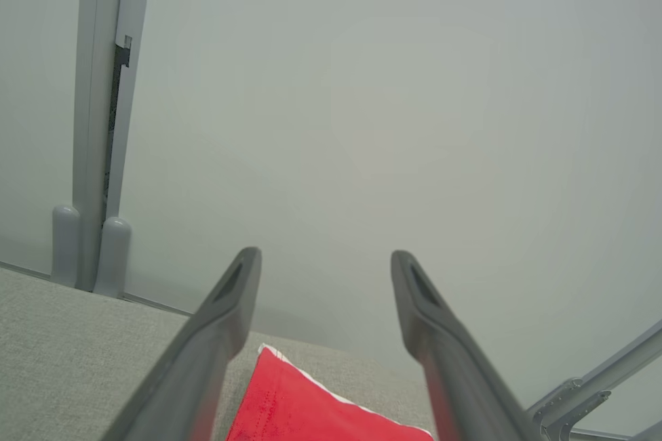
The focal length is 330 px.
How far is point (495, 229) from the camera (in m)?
0.527
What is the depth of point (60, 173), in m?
0.440
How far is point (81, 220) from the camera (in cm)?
48.1
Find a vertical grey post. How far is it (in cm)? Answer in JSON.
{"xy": [85, 168], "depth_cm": 44.1}
